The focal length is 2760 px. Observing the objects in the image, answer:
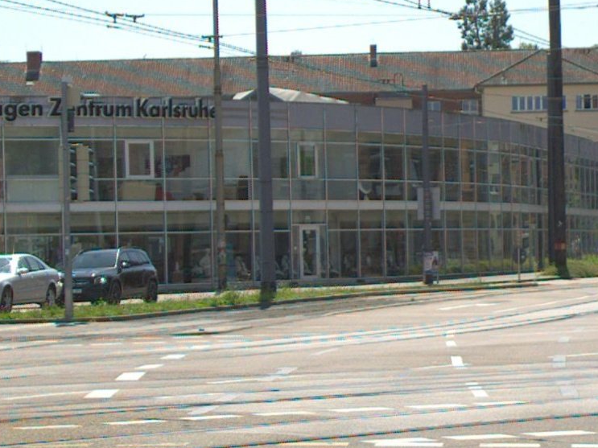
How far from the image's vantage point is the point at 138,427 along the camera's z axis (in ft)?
69.0

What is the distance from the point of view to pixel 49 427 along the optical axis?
21144mm

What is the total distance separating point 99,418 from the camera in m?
22.4

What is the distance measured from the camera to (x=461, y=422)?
68.8ft

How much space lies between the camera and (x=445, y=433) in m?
19.9
